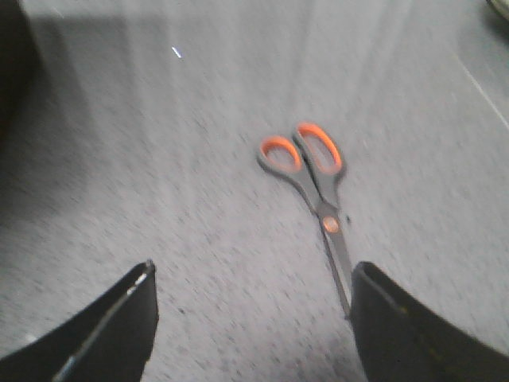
Could you tell me how far to the left or right the scissors at x=315, y=178 is from the fingers?
5.3 cm right, roughly.
Along the approach axis only, how far from the fingertips to the scissors at x=315, y=178?
22.1 cm.
